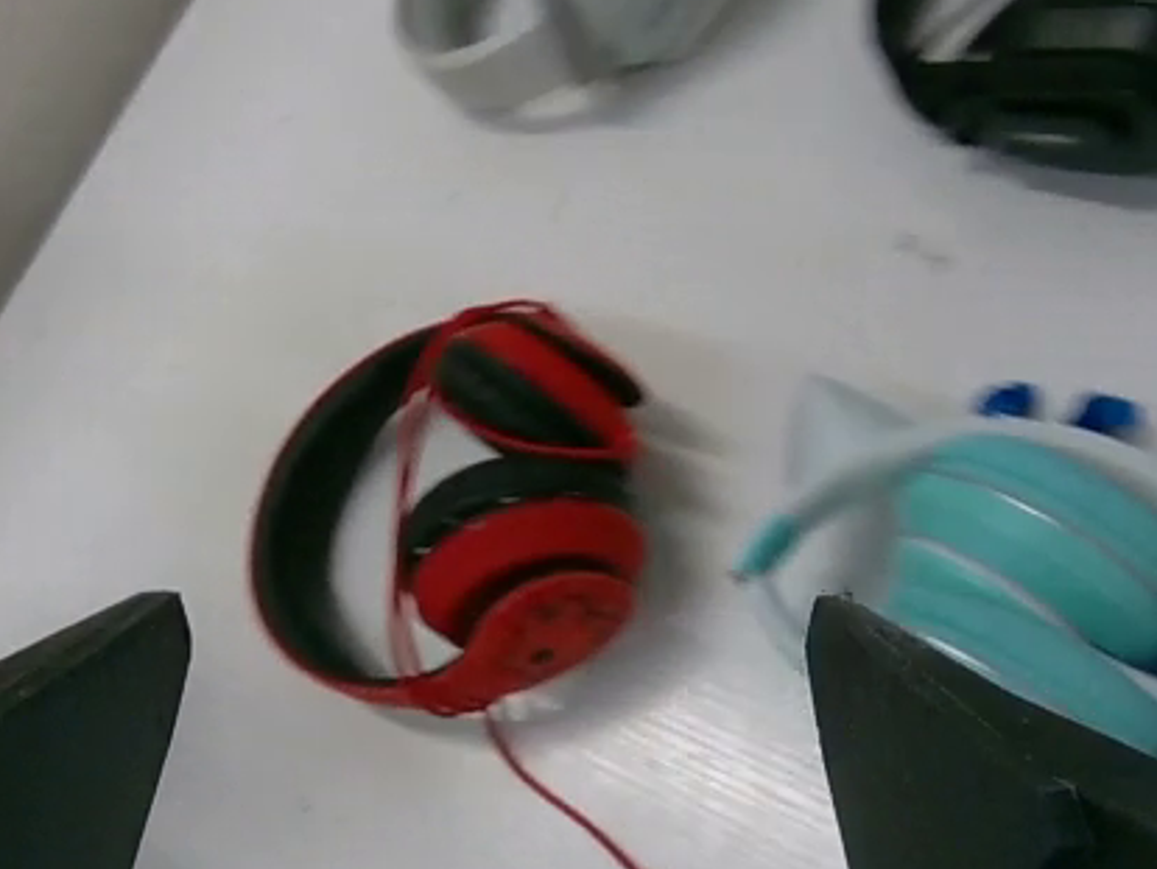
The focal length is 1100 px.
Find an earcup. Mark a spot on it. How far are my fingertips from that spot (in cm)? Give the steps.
Where the fingertips would meet: pixel (490, 625), depth ≈ 14.9 cm
Earcup: pixel (524, 381), depth ≈ 39.9 cm
Forward = object depth − fingertip depth = 39.9 − 14.9 = 25.0 cm
Right of the fingertips ≈ 0.2 cm
Down from the fingertips ≈ -5.6 cm
Distance = √(forward² + right² + down²) = √(25.0² + 0.2² + (-5.6)²) = 25.6 cm
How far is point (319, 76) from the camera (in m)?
0.650
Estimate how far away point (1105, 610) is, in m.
0.294
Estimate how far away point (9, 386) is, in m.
0.662
